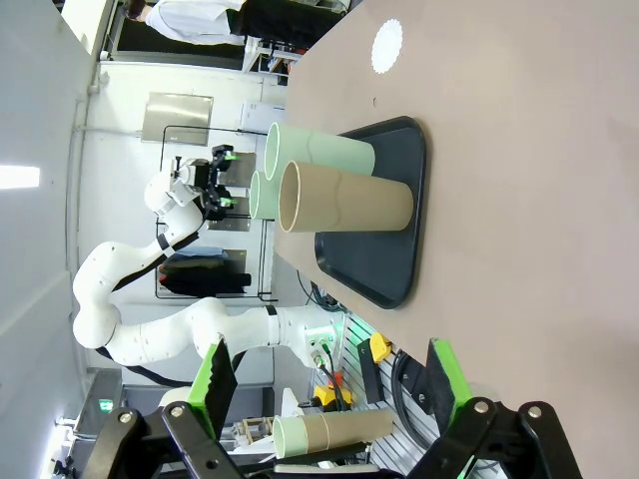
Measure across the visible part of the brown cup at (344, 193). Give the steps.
Actual span ~ 7.1 cm
Opposite edges: (344, 172), (344, 231)
Apparent span = 231 - 172 = 59 px
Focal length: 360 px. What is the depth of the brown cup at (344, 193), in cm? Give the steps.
Depth = focal length * actual span / apparent span = 360 * 7.1 / 59 = 43.3 cm
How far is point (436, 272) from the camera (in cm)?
40.9
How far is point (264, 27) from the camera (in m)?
2.057
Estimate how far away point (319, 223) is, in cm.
41.3
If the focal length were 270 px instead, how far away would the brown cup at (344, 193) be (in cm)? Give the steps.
Depth = focal length * actual span / apparent span = 270 * 7.1 / 59 = 32.5 cm
